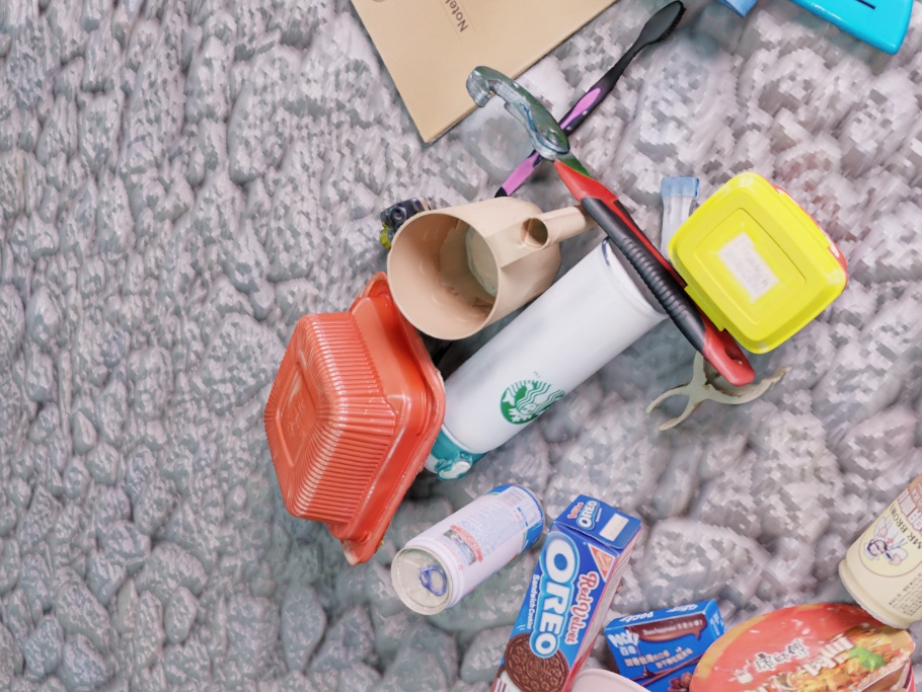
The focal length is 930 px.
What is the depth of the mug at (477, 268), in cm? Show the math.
Opposite edges: (400, 312), (580, 209)
True size across the view ~ 13.9 cm
Apparent size = sqrt((580 - 400)**2 + (312 - 209)**2) = 207 px
Distance from the camera = focal length * true size / apparent size = 930 * 13.9 / 207 = 62.4 cm
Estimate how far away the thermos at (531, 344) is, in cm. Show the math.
Opposite edges: (424, 467), (651, 291)
True size across the view ~ 20.3 cm
Apparent size = sqrt((651 - 424)**2 + (467 - 291)**2) = 287 px
Distance from the camera = focal length * true size / apparent size = 930 * 20.3 / 287 = 65.8 cm
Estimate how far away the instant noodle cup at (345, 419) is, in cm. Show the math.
Opposite edges: (393, 298), (287, 510)
True size across the view ~ 17.9 cm
Apparent size = sqrt((393 - 287)**2 + (510 - 298)**2) = 237 px
Distance from the camera = focal length * true size / apparent size = 930 * 17.9 / 237 = 70.2 cm
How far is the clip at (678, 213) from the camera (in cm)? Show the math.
Opposite edges: (669, 176), (667, 256)
True size across the view ~ 5.3 cm
Apparent size = sqrt((669 - 667)**2 + (256 - 176)**2) = 80 px
Distance from the camera = focal length * true size / apparent size = 930 * 5.3 / 80 = 61.6 cm
